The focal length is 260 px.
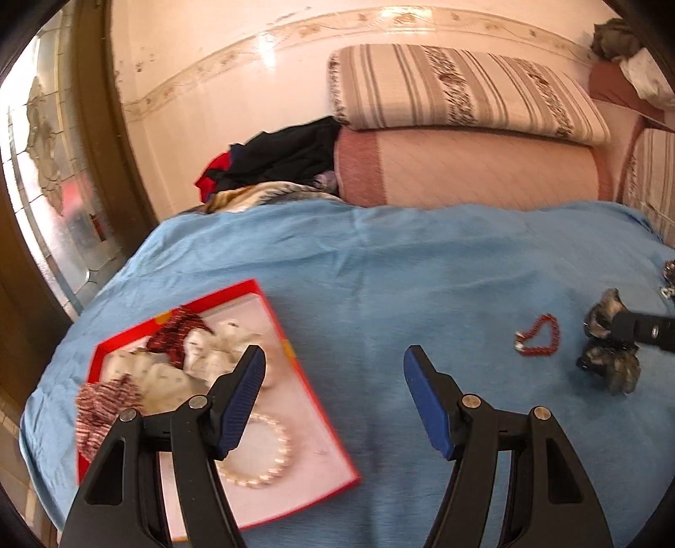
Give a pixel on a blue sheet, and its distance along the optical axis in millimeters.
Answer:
(422, 261), 336 millimeters

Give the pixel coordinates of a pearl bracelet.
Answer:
(270, 455)

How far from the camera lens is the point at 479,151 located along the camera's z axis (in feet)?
1.478

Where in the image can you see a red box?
(314,415)

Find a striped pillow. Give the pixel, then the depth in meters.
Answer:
[460, 91], 0.379 meters

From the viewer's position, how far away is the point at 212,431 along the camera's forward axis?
63 mm

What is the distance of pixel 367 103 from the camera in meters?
0.424

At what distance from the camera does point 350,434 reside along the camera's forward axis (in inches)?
6.90

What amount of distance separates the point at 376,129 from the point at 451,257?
0.358 meters

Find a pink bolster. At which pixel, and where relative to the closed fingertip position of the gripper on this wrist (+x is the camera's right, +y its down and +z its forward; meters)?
(468, 169), offset (0.288, -0.280, 0.340)

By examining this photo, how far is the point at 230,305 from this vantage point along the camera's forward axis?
0.308 meters

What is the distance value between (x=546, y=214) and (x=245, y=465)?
2.152 feet

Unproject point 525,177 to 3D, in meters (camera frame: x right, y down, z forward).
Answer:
(0.436, -0.241, 0.442)

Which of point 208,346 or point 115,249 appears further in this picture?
point 115,249

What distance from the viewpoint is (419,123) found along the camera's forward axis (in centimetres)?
44.5

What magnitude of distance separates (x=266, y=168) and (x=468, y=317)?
613 mm

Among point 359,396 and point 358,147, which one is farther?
point 358,147

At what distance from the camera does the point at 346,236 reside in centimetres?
42.3

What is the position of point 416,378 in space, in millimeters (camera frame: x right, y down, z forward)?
(32, 38, 95)

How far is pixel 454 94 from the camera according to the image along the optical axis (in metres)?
0.381

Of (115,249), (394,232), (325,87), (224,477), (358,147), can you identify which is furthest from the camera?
(115,249)

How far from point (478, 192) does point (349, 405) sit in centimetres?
51.4
